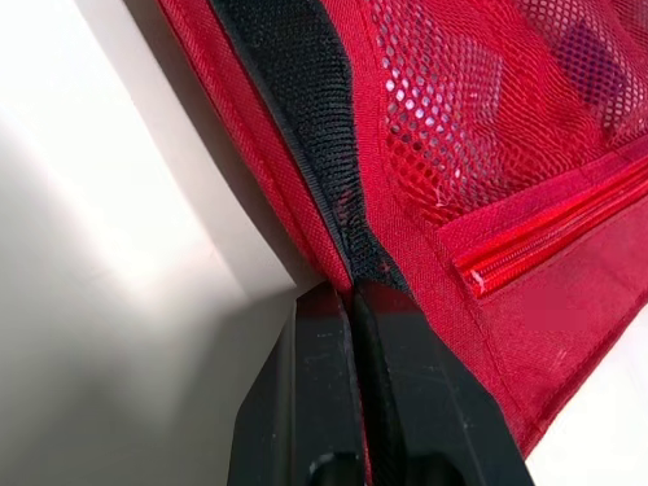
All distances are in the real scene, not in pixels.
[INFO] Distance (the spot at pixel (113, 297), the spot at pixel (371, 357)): 4.2 cm.
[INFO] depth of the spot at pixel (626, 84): 21.0 cm.
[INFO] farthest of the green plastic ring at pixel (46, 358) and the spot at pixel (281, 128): No green plastic ring in this image.
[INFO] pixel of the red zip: (556, 228)
